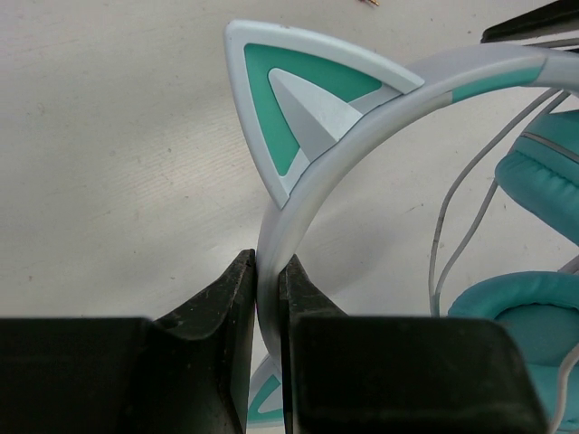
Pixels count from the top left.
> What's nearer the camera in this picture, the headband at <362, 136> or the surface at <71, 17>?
headband at <362, 136>
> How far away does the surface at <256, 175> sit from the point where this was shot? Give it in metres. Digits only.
0.299
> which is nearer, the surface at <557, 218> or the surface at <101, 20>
surface at <557, 218>
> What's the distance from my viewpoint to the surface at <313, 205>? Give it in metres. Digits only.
0.111
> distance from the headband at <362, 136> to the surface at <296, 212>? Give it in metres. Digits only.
0.030
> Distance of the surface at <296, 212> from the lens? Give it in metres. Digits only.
0.111
